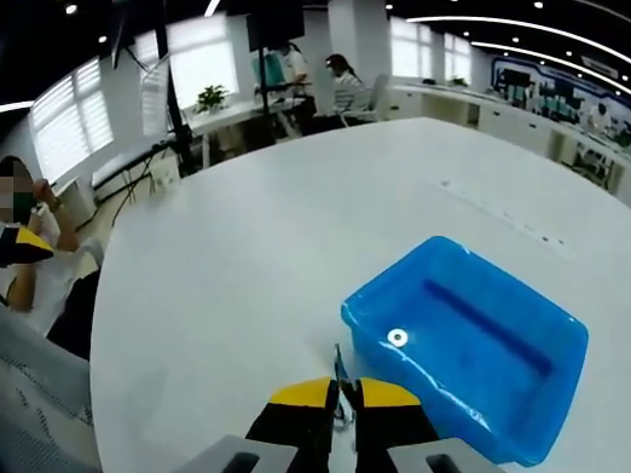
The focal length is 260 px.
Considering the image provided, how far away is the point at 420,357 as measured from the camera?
17.0cm

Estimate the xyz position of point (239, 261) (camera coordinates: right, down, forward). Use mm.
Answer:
(-90, 29, 295)

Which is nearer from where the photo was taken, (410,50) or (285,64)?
(285,64)

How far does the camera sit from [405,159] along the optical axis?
1.683 feet

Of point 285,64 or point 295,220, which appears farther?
point 285,64

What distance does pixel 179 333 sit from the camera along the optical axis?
0.712 feet

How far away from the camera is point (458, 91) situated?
3454 mm

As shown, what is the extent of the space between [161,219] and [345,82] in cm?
200.9

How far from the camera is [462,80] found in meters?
3.839

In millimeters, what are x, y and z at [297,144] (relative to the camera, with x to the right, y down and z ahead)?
(-52, -256, 681)

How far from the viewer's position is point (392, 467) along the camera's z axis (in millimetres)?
39

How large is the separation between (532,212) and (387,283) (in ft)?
1.110

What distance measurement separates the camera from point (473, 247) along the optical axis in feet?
0.869

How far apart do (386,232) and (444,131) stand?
0.643m

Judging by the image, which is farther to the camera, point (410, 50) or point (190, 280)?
point (410, 50)

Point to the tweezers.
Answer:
[340,368]

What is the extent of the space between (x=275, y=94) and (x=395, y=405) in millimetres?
2412

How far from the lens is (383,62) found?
10.970 feet
